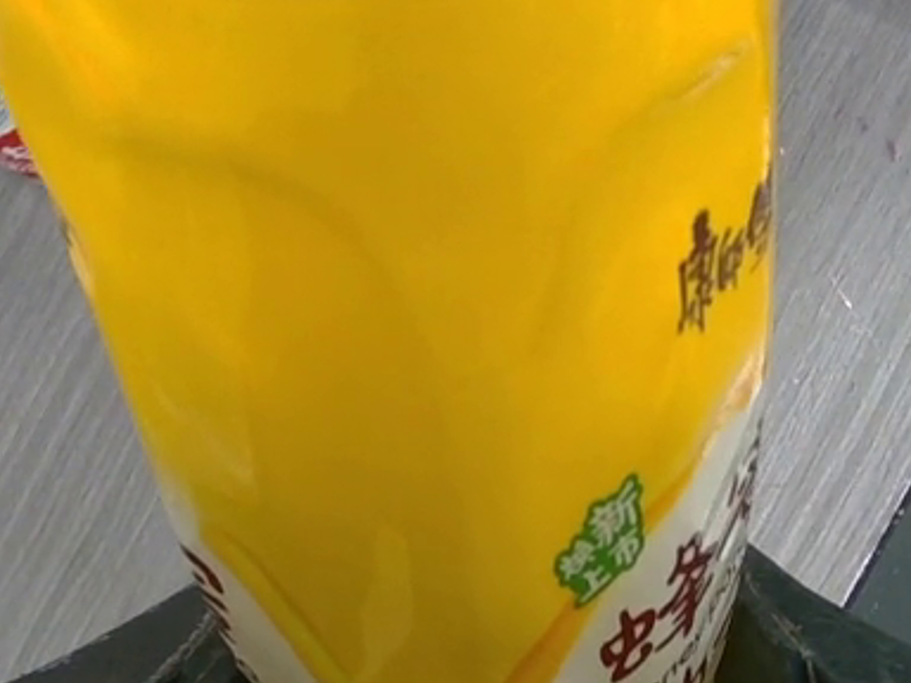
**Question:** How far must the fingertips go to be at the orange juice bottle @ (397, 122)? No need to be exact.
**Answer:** Distance is 11cm.

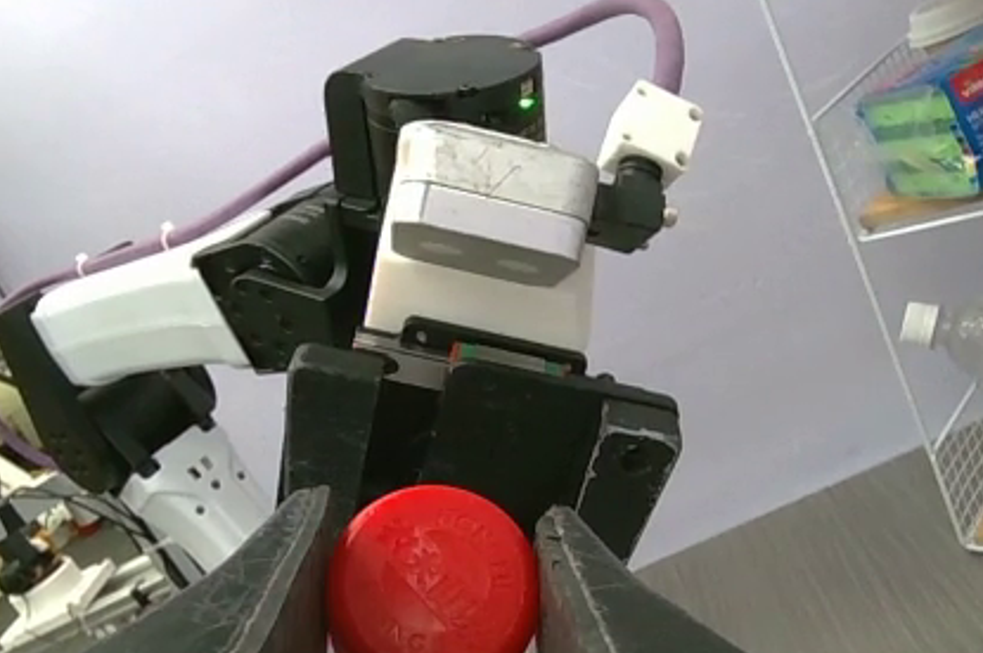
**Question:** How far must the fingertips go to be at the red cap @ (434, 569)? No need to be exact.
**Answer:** Distance is 3cm.

